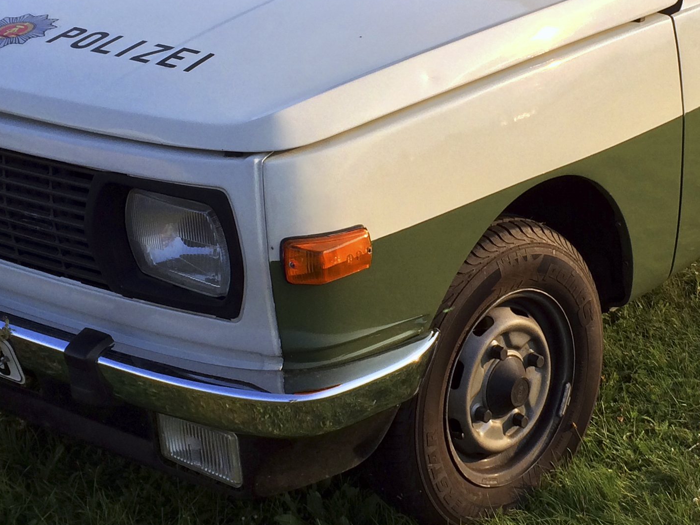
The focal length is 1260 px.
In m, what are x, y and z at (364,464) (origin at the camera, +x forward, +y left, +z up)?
(2.96, -0.04, -0.46)

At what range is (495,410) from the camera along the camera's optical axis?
3072mm

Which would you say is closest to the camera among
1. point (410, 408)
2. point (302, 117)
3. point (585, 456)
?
point (302, 117)

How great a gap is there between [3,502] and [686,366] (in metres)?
1.95

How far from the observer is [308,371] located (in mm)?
2467

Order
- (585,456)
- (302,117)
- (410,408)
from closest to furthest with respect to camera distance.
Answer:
(302,117) < (410,408) < (585,456)

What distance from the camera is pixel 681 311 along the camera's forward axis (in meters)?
4.13

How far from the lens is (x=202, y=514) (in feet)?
10.7

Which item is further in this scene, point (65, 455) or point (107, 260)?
point (65, 455)

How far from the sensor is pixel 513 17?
2.75 m

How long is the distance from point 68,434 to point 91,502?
1.59ft

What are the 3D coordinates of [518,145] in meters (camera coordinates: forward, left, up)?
(2.74, -0.37, 0.26)

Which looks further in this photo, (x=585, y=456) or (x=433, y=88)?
(x=585, y=456)

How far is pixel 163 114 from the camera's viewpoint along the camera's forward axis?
2.40 metres

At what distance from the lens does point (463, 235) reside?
2.67 m

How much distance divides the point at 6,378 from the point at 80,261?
374mm

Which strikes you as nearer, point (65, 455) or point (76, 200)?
point (76, 200)

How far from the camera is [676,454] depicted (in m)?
3.35

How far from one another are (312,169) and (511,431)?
1.13 metres

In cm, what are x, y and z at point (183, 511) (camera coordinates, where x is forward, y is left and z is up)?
(322, 40, -61)

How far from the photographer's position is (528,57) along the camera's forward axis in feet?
9.01

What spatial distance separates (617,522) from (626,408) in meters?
0.58

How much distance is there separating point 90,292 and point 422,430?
0.77 metres
